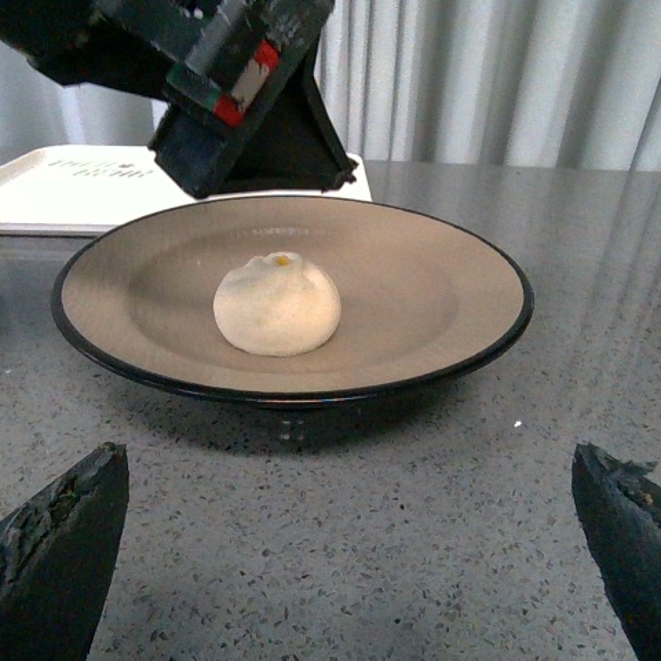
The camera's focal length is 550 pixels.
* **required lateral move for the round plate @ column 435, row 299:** Right.
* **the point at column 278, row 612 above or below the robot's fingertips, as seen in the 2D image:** Below.
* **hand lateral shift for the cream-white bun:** Left: 1.6 centimeters.
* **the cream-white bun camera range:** 23.1 centimeters.
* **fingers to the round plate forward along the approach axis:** 17.6 centimeters.
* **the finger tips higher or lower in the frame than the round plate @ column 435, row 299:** Lower.
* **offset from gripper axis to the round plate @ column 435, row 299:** Right: 6.4 centimeters / down: 5.3 centimeters.
